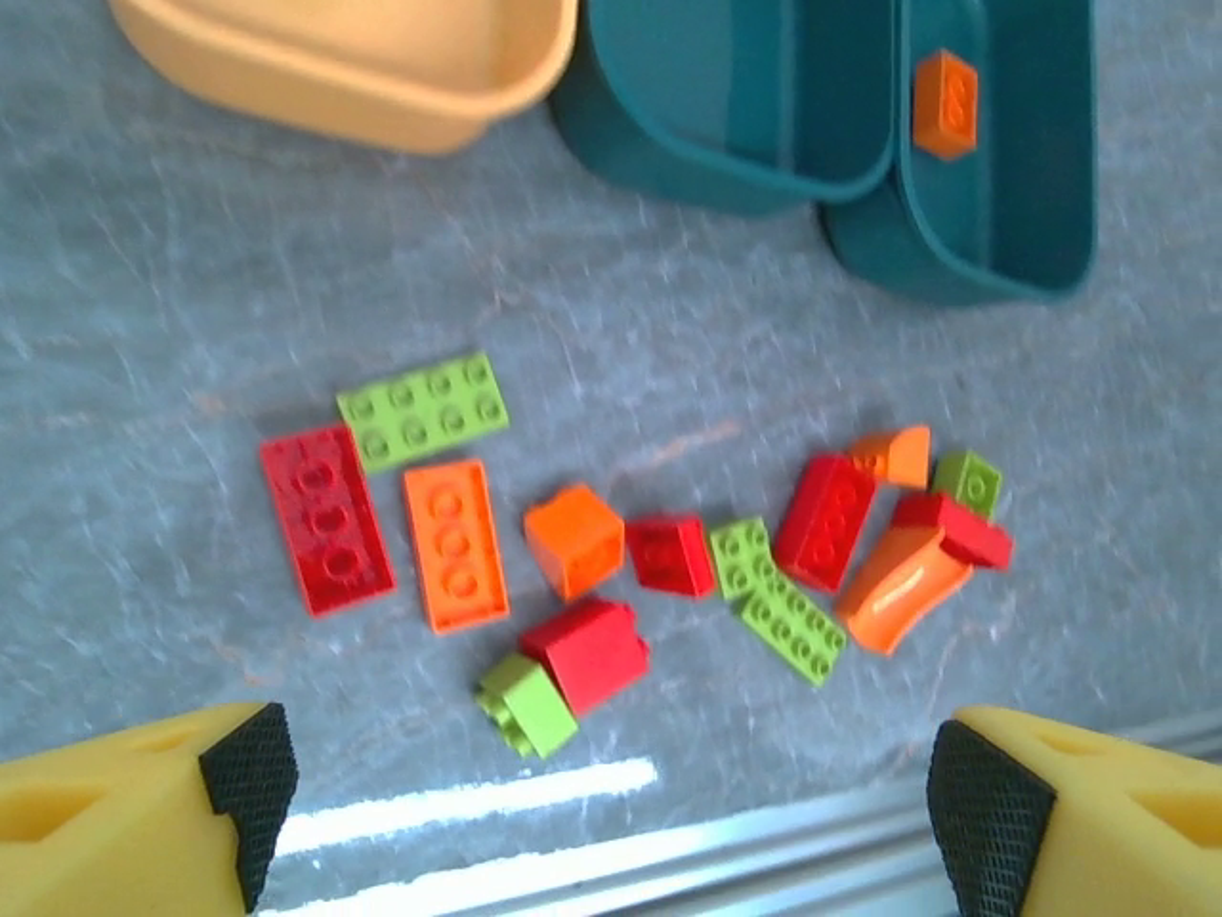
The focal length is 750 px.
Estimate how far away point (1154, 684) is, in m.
0.535
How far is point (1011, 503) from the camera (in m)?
0.475
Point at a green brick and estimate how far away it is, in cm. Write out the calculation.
Location: (413, 415)
Endpoints: (353, 434), (497, 389)
Size in pixels = √((497 − 353)² + (434 − 389)²) = 151 px
Real size ≈ 6.1 cm
Depth = focal length × real size / size in pixels = 750 × 6.1 / 151 = 30.3 cm
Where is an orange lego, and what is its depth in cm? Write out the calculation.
Location: (464, 593)
Endpoints: (440, 464), (470, 626)
Size in pixels = √((470 − 440)² + (626 − 464)²) = 165 px
Real size ≈ 6.6 cm
Depth = focal length × real size / size in pixels = 750 × 6.6 / 165 = 30.0 cm
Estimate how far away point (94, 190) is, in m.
0.260
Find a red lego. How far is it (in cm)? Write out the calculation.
Location: (312, 469)
Endpoints: (302, 433), (353, 602)
Size in pixels = √((353 − 302)² + (602 − 433)²) = 177 px
Real size ≈ 6.3 cm
Depth = focal length × real size / size in pixels = 750 × 6.3 / 177 = 26.7 cm
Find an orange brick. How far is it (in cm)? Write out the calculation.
Location: (944, 85)
Endpoints: (946, 52), (946, 159)
Size in pixels = 159 − 52 = 107 px
Real size ≈ 5.9 cm
Depth = focal length × real size / size in pixels = 750 × 5.9 / 107 = 41.4 cm
